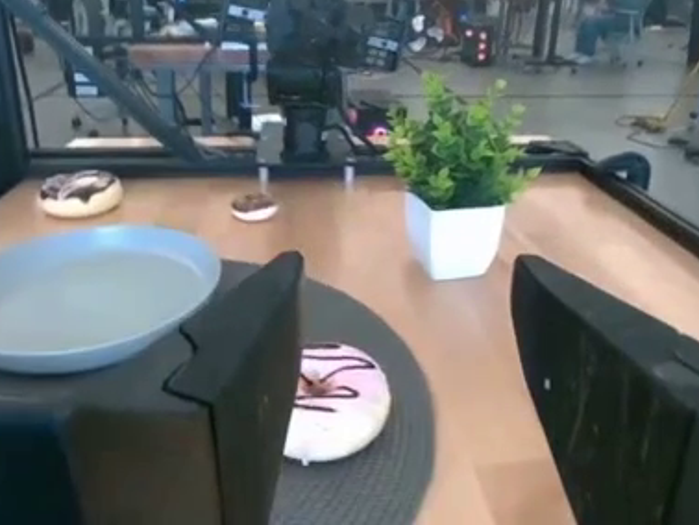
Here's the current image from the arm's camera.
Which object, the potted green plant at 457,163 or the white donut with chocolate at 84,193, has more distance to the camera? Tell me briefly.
The white donut with chocolate, by depth.
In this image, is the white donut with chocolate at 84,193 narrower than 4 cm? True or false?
False.
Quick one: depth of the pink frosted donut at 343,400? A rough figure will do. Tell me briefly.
It's roughly 32 cm from the lens.
